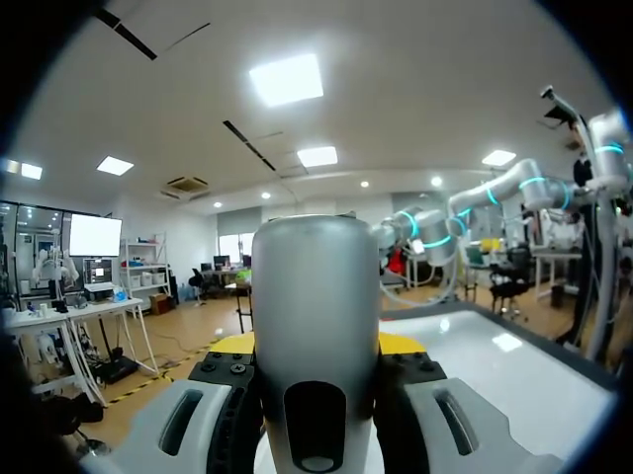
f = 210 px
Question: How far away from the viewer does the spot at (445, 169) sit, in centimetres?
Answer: 376.2

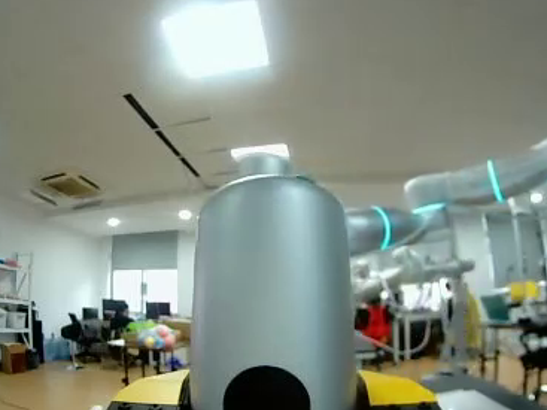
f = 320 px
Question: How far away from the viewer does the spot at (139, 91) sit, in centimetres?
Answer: 228.3

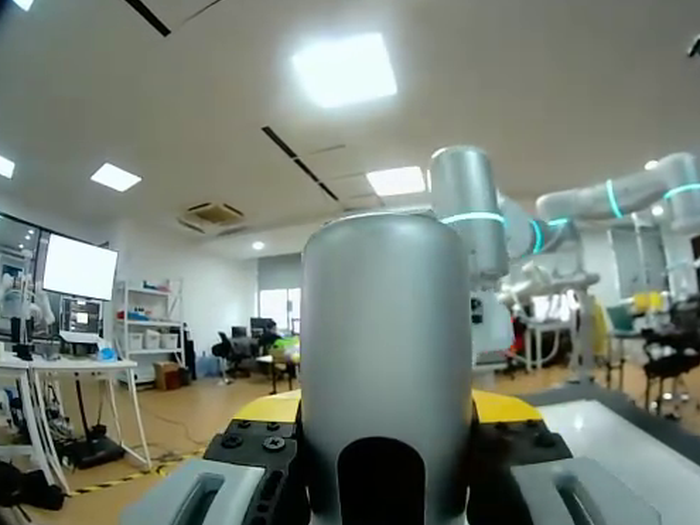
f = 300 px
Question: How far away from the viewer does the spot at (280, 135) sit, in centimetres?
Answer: 250.0

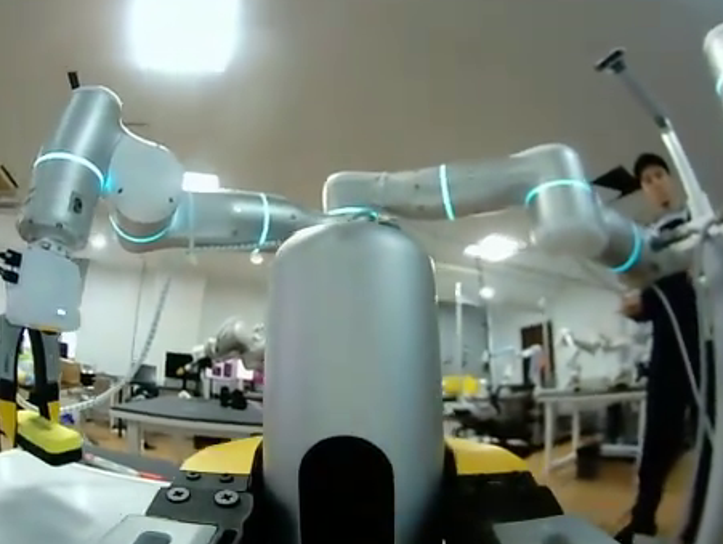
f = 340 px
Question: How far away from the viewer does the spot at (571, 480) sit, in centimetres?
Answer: 198.1

